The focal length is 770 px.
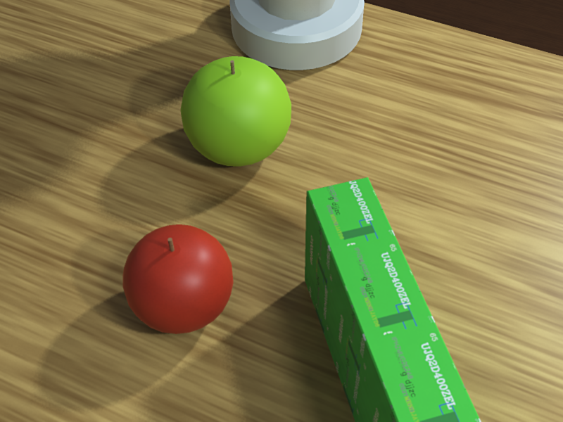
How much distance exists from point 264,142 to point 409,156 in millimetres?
113

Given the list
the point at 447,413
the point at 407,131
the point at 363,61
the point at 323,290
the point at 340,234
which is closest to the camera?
the point at 447,413

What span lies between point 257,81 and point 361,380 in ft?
0.709

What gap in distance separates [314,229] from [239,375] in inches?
3.99

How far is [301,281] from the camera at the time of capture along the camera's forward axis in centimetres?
49.5

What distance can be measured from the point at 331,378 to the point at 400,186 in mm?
156

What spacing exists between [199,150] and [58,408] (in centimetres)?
19.4

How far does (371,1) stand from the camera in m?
2.035

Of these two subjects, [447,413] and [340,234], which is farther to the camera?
[340,234]

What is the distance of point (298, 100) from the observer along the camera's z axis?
0.597 metres

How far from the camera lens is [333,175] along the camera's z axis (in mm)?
550

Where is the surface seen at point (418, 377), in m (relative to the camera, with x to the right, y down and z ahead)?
(0.063, 0.077, 0.353)

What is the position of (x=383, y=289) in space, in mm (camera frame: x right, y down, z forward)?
(51, 39, 383)

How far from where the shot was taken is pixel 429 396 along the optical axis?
0.347m

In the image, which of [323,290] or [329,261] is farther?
[323,290]

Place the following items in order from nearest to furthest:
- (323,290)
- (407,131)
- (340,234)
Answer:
(340,234), (323,290), (407,131)

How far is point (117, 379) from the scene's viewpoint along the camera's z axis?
45.4 centimetres

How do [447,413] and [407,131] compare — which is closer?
[447,413]

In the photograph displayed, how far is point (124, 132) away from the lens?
579 mm

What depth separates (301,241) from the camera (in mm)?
514

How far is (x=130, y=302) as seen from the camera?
0.445 m

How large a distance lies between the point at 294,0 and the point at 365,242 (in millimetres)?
261

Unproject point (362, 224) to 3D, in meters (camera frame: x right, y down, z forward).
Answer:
(0.043, 0.007, 0.408)
